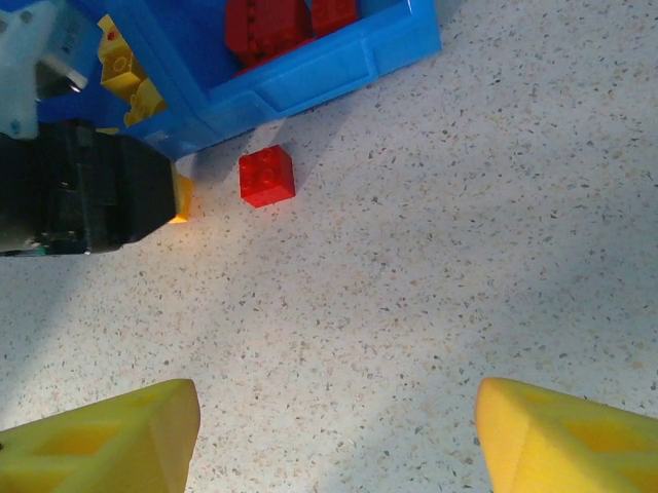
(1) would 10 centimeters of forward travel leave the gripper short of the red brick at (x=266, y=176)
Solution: yes
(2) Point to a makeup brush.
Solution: There isn't a makeup brush in this view.
